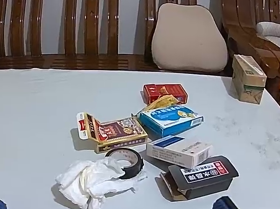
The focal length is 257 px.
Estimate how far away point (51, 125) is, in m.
0.482
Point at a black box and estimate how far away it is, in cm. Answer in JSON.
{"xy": [201, 176], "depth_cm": 33.2}
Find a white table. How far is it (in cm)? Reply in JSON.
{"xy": [10, 113], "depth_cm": 51.6}
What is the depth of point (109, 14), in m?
1.373
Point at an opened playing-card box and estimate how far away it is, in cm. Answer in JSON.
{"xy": [111, 132], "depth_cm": 43.0}
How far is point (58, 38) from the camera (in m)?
1.518
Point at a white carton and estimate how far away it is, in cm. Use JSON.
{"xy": [179, 151], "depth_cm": 34.6}
